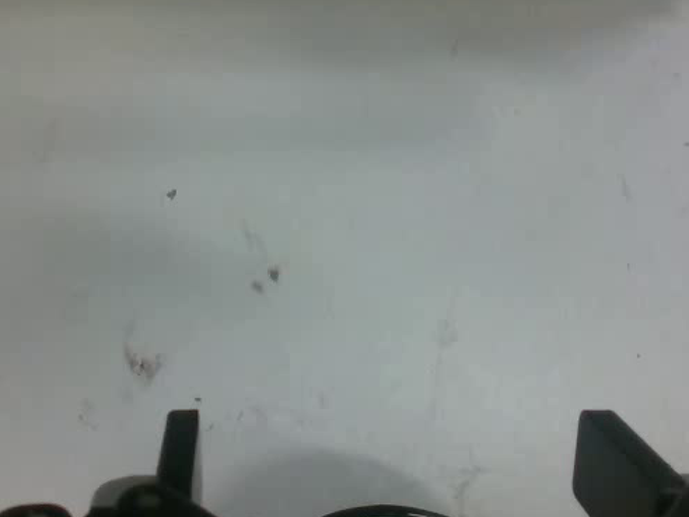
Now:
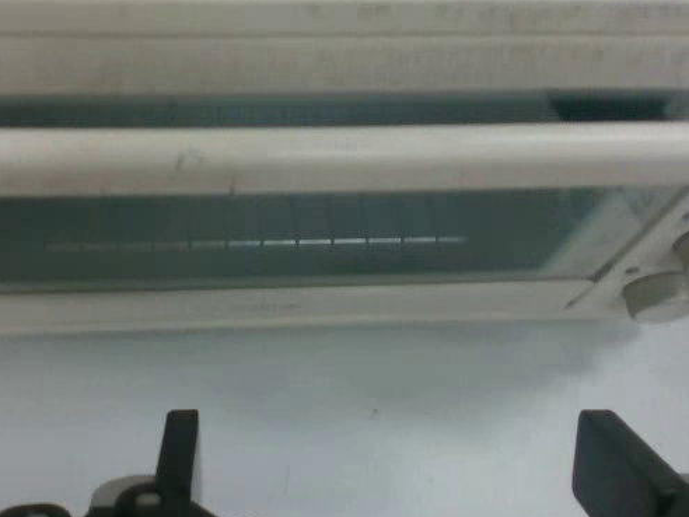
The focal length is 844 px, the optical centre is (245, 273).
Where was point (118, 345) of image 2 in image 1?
out of view
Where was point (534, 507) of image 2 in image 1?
[627, 136]
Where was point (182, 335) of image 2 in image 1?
out of view
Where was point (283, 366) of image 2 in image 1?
[352, 5]
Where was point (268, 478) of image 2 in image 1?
[346, 111]
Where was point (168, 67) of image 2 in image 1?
out of view
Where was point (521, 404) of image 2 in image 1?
[607, 41]
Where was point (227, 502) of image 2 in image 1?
[304, 133]
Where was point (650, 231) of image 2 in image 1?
out of view
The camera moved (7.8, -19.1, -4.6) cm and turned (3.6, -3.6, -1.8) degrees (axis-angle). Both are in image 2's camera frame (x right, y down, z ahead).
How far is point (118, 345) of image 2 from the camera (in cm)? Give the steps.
In image 1: out of view, so can't triangulate
Depth ~ 56.9 cm
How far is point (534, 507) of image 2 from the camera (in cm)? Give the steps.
In image 1: (627, 136)
Lens distortion: small
Without the rotation = (627, 136) rotated by (-3.6, 3.6, 1.8) degrees = (693, 200)
Disparity in y = 200 - 507 = -307 px
Pixels from centre = 200 - 273 = -73 px
Depth = (focal length * move down - pixels from centre * move ahead) / disparity = (844 * (-19.1) - (-73) * (-4.6)) / (-307) = (-16120.4 - 335.8) / (-307) = -16456.2 / (-307) = 53.6 cm
